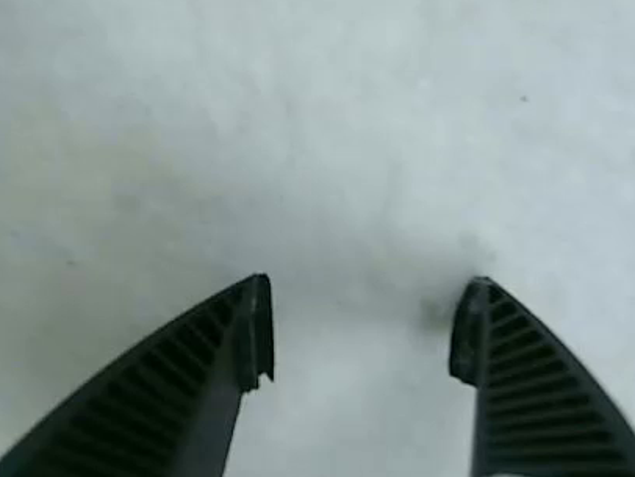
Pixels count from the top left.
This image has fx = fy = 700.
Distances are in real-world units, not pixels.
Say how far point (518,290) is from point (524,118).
2.9 cm
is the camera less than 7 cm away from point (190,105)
No
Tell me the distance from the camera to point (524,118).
10.8 cm
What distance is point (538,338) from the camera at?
10.6 cm
